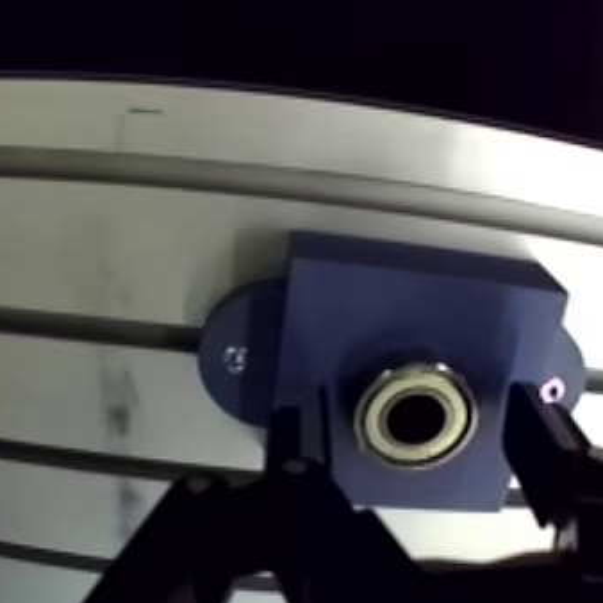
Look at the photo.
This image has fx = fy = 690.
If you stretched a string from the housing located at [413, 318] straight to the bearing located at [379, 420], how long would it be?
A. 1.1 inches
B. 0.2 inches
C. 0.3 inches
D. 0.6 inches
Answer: A.
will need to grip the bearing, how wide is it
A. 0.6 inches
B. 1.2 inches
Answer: B.
